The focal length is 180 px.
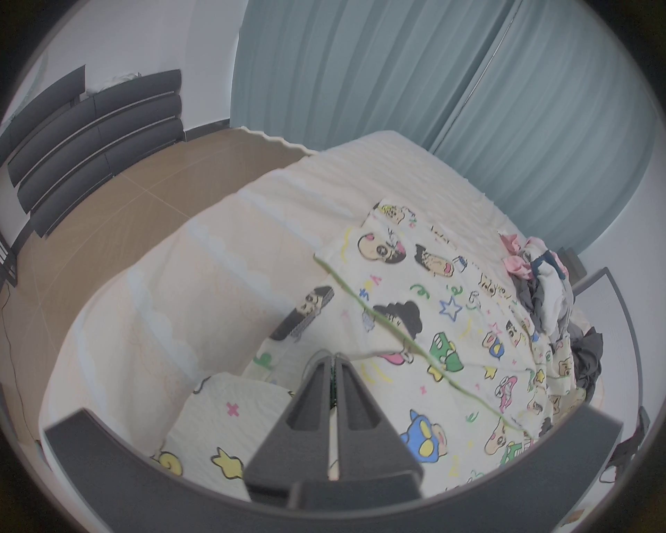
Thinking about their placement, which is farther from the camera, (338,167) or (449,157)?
(449,157)

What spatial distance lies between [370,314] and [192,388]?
5.78 inches

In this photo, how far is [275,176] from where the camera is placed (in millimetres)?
244

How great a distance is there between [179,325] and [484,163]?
1517 mm

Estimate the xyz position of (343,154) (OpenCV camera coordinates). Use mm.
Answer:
(26, -258, 372)

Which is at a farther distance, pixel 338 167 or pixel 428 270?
pixel 338 167

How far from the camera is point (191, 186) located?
729 mm

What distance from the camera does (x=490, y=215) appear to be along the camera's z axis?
1.791 ft

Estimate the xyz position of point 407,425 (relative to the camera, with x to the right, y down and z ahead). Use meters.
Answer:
(0.055, 0.115, 0.097)

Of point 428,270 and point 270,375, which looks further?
point 428,270

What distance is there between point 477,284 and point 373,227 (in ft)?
0.675

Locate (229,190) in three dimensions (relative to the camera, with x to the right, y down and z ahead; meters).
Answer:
(-0.525, -0.388, 0.798)

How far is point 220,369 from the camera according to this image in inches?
3.77

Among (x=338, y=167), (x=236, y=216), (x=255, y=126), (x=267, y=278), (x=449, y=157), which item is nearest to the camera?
(x=267, y=278)

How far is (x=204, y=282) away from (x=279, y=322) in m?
0.069

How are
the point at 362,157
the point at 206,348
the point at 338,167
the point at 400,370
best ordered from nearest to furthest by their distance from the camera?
the point at 206,348 → the point at 400,370 → the point at 338,167 → the point at 362,157

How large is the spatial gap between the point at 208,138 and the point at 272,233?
63.50 inches

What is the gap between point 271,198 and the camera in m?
0.210

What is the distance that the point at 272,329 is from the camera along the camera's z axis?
4.91 inches

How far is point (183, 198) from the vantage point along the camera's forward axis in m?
0.675

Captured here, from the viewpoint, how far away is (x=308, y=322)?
0.446ft

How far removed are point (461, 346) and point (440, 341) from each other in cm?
3.5

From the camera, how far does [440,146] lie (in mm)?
903
